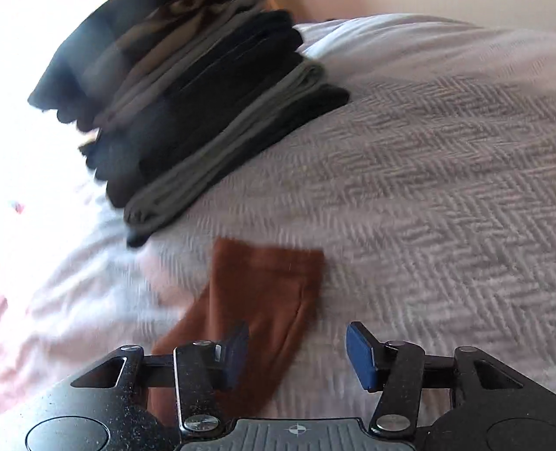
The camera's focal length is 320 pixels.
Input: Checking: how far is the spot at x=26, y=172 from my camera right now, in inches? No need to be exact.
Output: roughly 67 inches
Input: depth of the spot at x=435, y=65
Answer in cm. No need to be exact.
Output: roughly 31 centimetres
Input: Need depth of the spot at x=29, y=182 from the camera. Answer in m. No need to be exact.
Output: roughly 1.72 metres
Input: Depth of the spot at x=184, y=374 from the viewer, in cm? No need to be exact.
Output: roughly 7 centimetres
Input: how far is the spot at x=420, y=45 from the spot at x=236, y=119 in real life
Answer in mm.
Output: roughly 261 millimetres
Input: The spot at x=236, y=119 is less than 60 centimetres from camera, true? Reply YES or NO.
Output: YES
